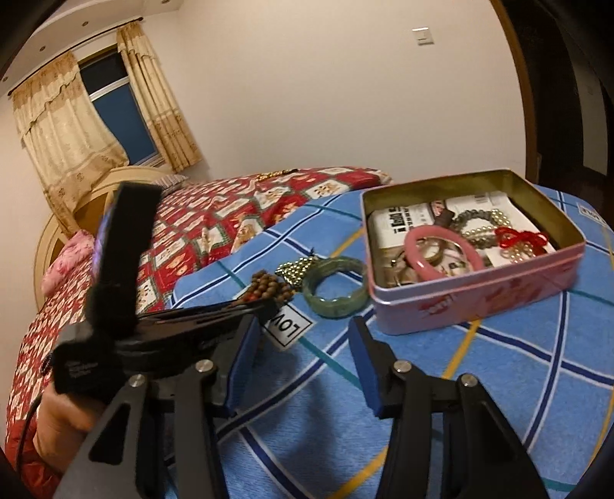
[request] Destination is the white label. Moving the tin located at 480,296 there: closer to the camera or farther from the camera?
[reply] farther
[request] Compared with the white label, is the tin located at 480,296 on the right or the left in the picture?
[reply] right
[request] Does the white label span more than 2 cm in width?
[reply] Yes.
